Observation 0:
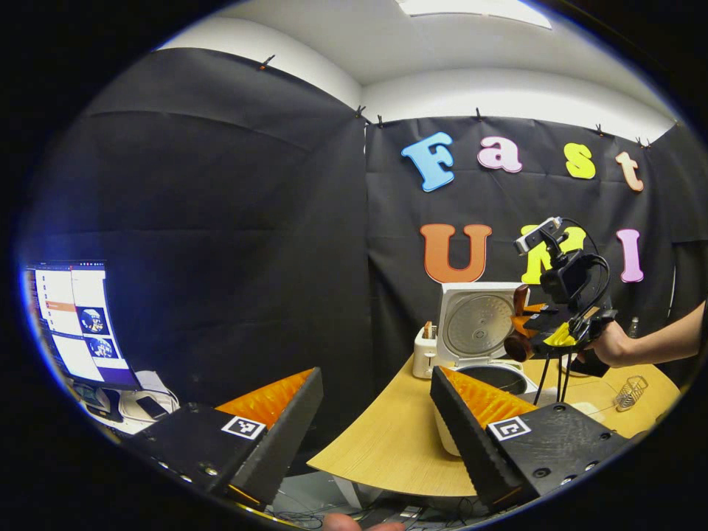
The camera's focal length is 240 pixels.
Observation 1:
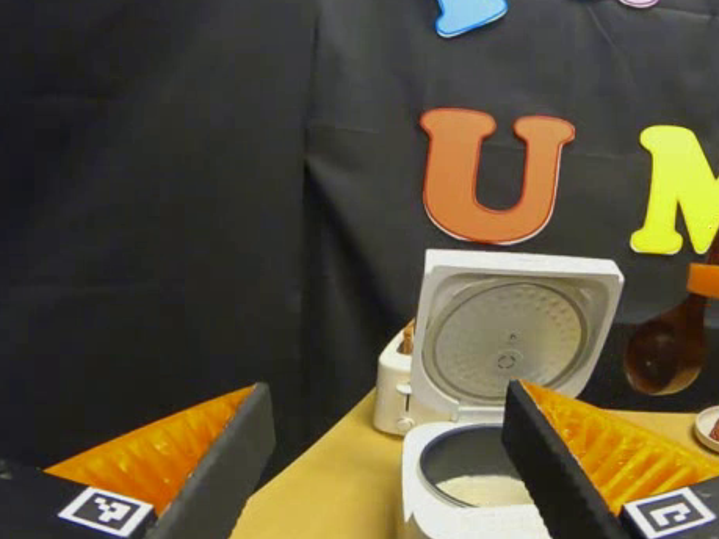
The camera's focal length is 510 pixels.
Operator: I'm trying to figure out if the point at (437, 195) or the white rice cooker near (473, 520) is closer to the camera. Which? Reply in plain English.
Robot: I'd say the white rice cooker near (473, 520).
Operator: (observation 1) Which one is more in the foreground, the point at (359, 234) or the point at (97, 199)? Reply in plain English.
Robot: That would be the point at (97, 199).
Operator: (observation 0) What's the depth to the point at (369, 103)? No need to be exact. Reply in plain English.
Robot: Roughly 1.48 metres from the viewpoint.
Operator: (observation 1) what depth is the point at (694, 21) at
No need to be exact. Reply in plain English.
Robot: I'd estimate 0.74 metres.
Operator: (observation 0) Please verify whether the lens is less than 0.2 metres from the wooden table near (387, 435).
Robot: no
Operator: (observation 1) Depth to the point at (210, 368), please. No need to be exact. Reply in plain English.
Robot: 0.95 metres or so.
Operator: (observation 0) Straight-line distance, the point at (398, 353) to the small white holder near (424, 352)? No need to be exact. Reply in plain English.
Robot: It comes to 0.39 metres.
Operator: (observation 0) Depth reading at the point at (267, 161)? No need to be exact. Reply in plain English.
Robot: Estimated at 0.67 metres.
